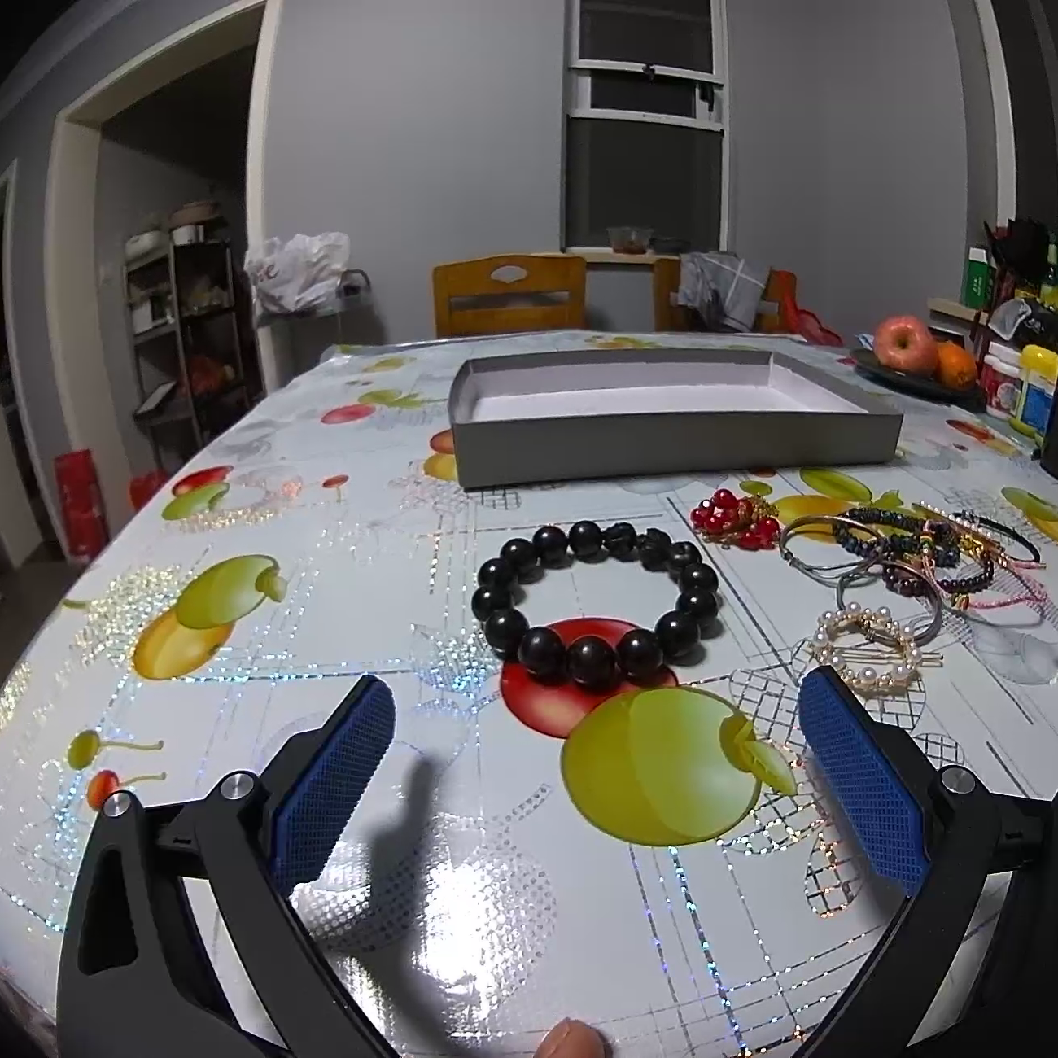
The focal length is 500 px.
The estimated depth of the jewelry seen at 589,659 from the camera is 14.2 cm.
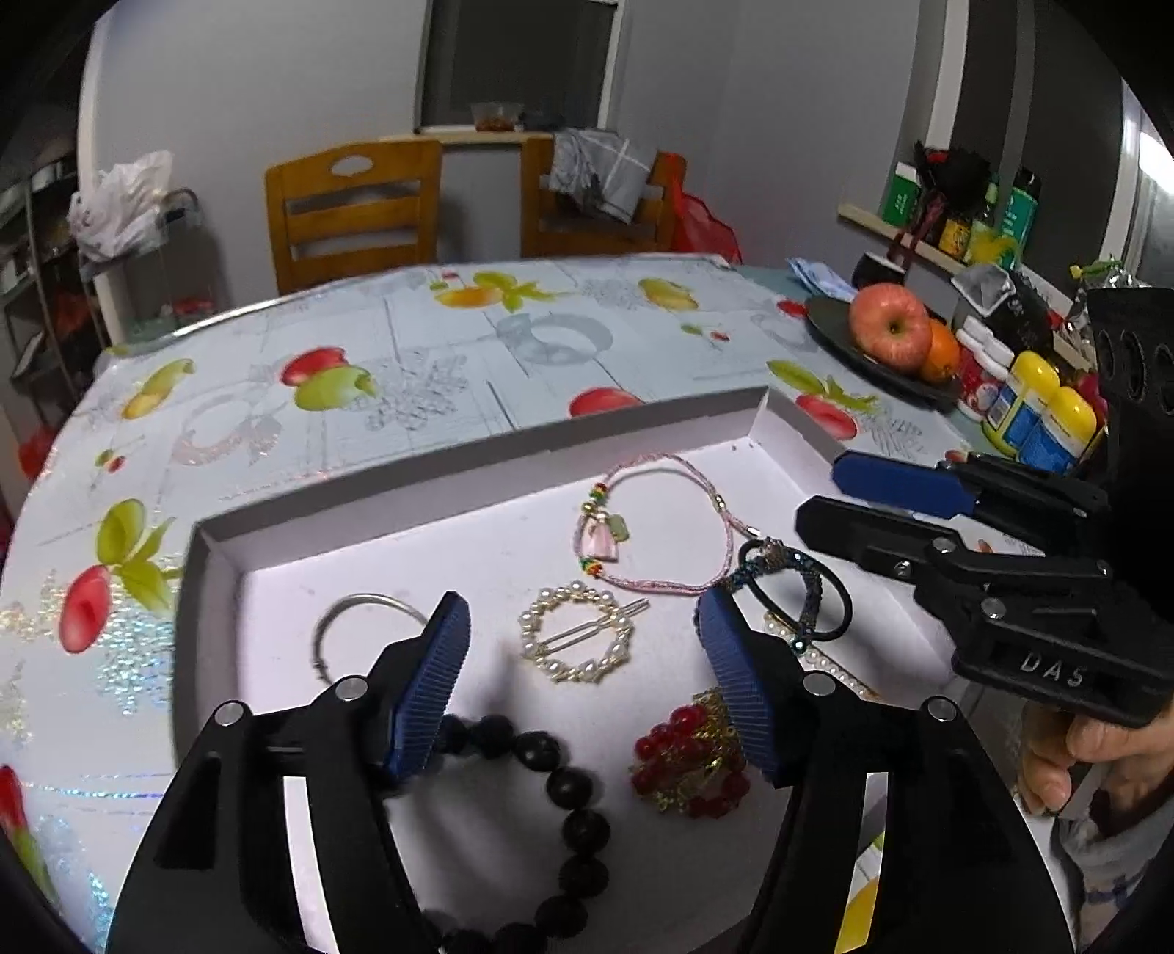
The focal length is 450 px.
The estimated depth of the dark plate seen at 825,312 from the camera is 41.8 cm.
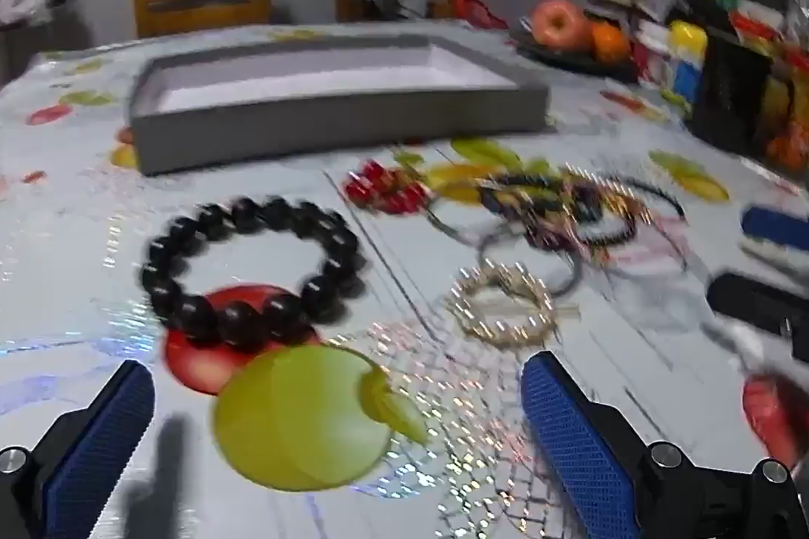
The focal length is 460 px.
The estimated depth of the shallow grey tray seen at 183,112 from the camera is 23.0 cm.
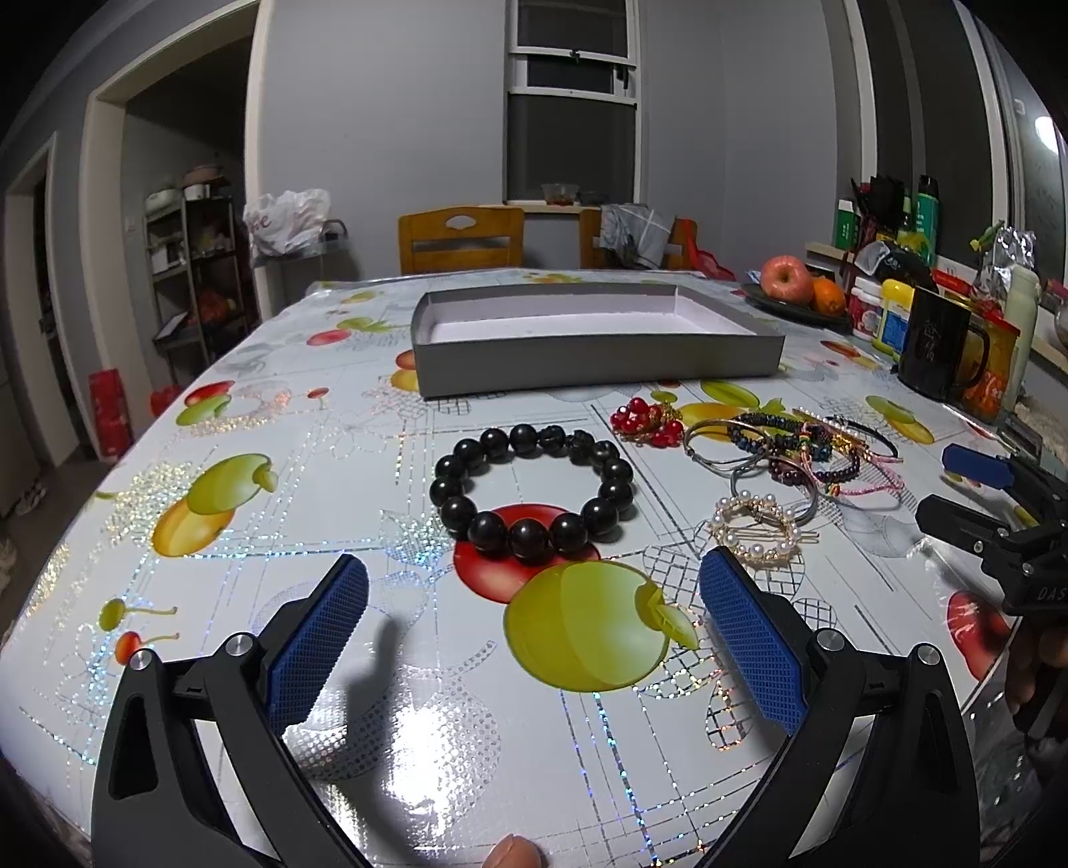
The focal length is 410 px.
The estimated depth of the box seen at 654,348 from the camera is 27.1 cm.
